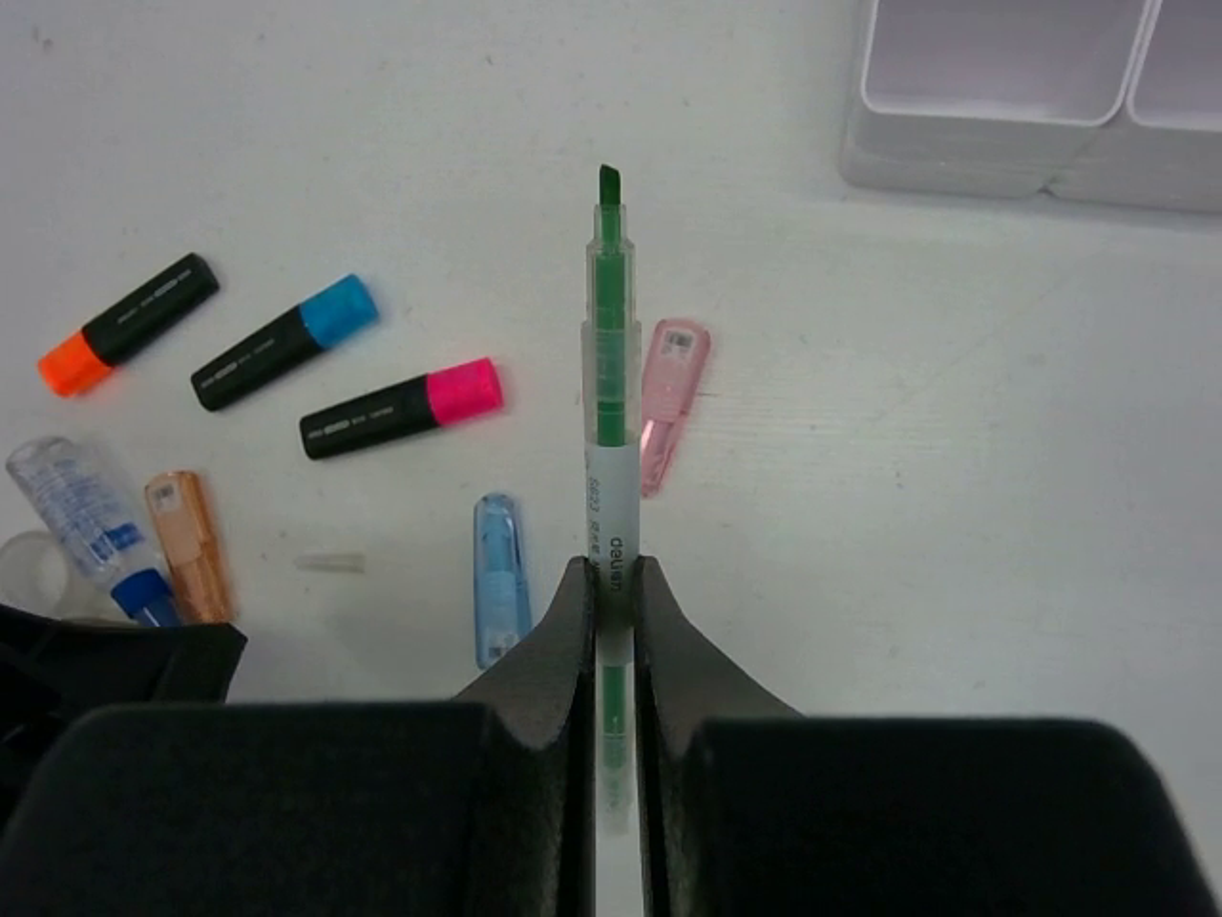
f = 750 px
longest side of the blue cap at (340, 310): 3.6 cm
the blue cap at (340, 310) grip opening: 2.5 cm
